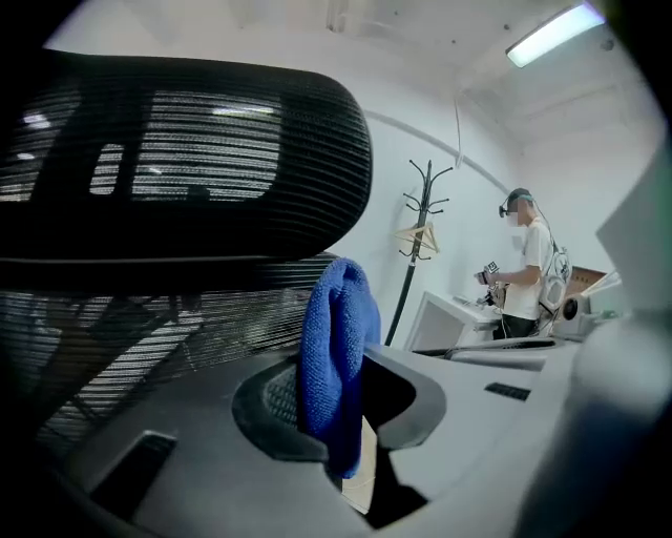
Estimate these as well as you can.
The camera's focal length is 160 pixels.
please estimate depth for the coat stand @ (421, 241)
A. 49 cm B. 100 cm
B
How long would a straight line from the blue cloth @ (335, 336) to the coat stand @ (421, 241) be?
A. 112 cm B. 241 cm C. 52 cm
A
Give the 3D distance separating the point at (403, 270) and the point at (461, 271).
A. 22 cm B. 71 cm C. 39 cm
B
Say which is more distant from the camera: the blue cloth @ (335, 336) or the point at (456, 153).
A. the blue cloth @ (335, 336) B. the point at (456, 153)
B
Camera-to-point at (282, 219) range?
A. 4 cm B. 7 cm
B
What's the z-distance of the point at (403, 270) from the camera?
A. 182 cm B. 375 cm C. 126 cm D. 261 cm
C
